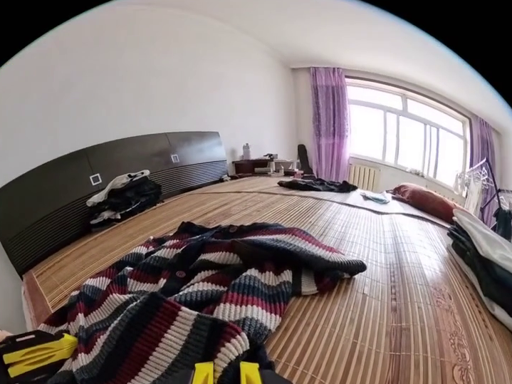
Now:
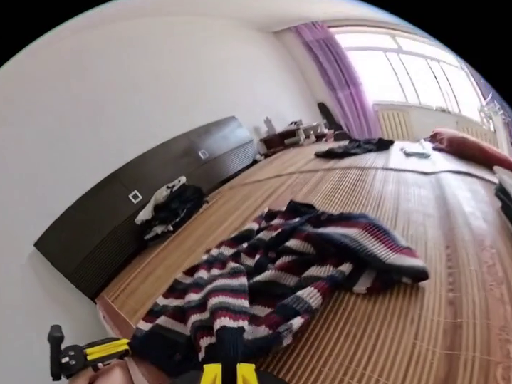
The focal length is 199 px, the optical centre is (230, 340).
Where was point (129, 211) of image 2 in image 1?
[84, 192]
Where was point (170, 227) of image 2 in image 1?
[118, 216]
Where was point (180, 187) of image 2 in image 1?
[141, 179]
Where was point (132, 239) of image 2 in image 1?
[78, 222]
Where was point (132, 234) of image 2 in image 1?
[80, 216]
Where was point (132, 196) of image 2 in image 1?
[92, 178]
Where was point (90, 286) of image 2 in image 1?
[22, 259]
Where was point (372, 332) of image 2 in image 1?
[305, 327]
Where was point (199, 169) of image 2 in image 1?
[166, 171]
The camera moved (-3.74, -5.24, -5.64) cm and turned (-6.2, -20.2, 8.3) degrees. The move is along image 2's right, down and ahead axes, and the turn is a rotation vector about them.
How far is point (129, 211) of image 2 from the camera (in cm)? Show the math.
Match in image 1: (84, 192)
Lens distortion: too large to triangulate
Depth ≈ 123.7 cm
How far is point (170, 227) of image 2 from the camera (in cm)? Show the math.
Match in image 1: (118, 216)
Lens distortion: too large to triangulate
Depth ≈ 105.0 cm
